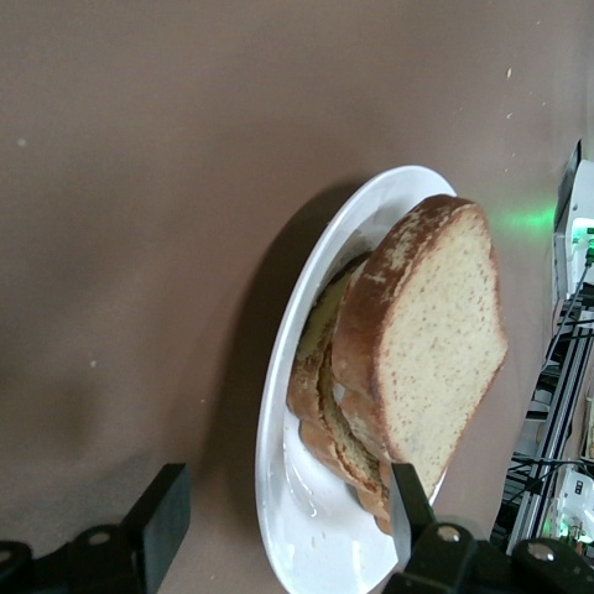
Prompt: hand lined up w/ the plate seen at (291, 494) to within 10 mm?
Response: no

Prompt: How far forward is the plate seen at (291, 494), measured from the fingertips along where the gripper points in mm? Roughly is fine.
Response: approx. 46 mm

